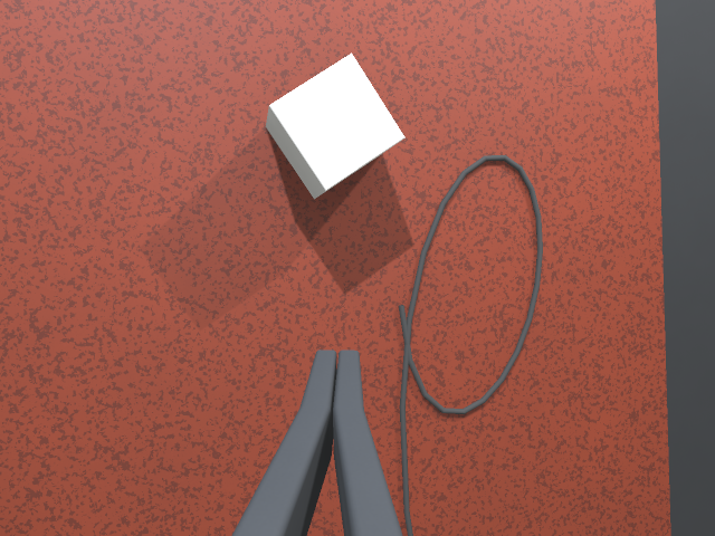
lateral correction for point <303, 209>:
Left
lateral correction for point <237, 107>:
Left
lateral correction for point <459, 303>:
Right
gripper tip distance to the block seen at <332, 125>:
12.4 centimeters
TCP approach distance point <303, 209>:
13.5 centimeters
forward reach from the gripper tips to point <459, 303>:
13.3 centimeters
